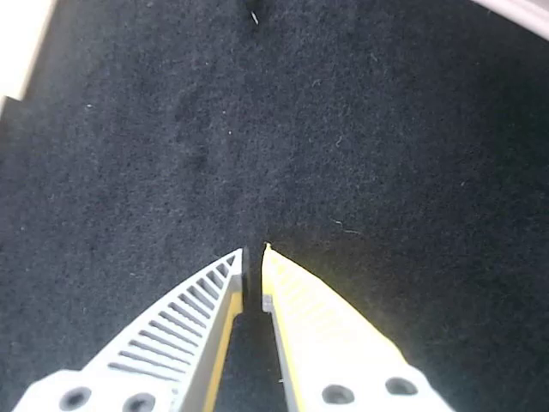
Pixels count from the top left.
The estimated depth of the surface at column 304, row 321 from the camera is 9.1 cm.
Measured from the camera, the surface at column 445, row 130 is 14.0 cm away.
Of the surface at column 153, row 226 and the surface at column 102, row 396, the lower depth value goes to the surface at column 102, row 396.
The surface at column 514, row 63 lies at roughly 14.1 cm from the camera.
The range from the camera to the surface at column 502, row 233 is 13.6 cm.
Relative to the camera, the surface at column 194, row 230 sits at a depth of 14.0 cm.
